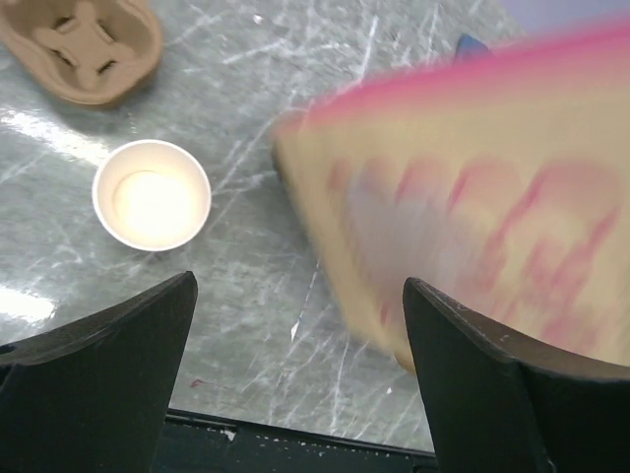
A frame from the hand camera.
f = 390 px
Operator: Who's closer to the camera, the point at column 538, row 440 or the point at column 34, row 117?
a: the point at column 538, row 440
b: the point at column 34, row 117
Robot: a: the point at column 538, row 440
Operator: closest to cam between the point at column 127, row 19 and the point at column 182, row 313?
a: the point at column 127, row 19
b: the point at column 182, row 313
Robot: b: the point at column 182, row 313
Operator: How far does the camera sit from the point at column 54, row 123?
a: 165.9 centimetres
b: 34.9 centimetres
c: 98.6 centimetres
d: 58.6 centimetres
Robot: b: 34.9 centimetres
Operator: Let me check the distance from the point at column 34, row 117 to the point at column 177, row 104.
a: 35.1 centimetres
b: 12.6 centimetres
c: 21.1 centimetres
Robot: b: 12.6 centimetres
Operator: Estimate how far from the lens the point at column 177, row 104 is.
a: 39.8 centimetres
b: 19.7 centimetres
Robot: a: 39.8 centimetres
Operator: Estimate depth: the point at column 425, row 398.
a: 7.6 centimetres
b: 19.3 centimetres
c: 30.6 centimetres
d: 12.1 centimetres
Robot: d: 12.1 centimetres
